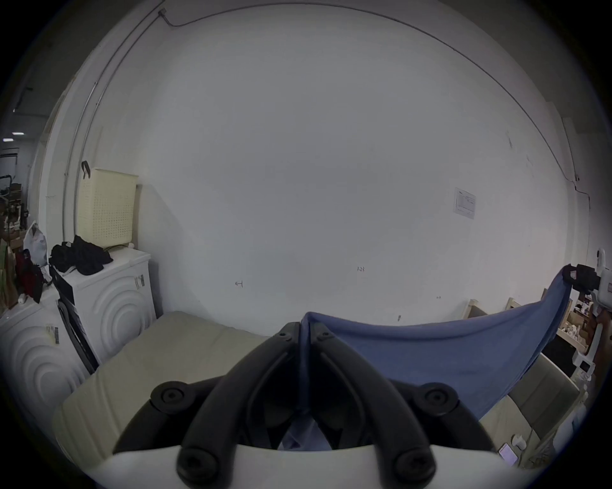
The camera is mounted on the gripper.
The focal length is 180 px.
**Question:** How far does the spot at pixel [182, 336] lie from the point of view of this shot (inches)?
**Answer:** 28.6 in.

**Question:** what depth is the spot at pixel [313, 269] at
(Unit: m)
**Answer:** 0.935 m.

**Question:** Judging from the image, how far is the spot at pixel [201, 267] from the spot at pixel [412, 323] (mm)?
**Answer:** 1366 mm.

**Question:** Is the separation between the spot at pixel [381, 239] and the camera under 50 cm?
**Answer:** No.

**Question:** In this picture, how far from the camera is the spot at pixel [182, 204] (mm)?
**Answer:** 895 mm.

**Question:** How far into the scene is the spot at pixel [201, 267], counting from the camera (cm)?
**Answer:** 95.2 cm.

